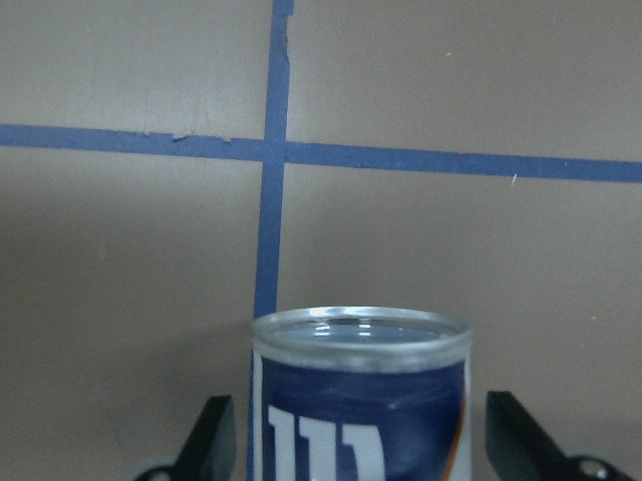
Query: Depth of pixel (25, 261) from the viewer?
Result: 0.198 m
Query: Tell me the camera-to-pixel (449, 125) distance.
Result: 0.212 m
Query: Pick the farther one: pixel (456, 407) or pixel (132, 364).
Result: Pixel (132, 364)
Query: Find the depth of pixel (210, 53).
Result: 0.207 m
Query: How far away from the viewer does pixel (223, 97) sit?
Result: 0.206 m
